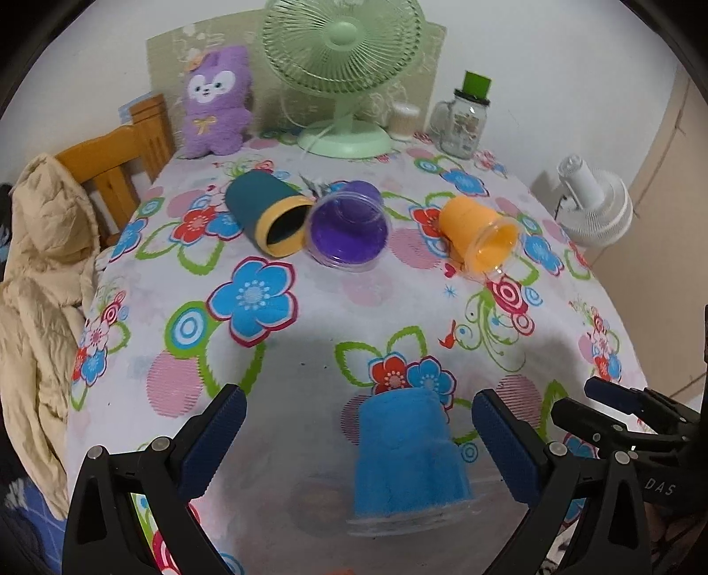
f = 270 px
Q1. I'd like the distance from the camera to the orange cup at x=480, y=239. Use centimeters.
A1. Close to 22.5 centimeters.

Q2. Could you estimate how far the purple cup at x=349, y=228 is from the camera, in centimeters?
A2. Estimated at 29.1 centimeters.

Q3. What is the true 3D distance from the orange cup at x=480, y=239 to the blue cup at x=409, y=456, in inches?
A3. Close to 7.6 inches.

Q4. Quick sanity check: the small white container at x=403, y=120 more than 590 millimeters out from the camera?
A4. No.

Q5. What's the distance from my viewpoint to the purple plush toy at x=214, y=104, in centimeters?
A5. It's about 31.4 centimeters away.

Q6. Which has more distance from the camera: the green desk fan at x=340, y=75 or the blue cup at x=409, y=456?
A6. The green desk fan is farther.

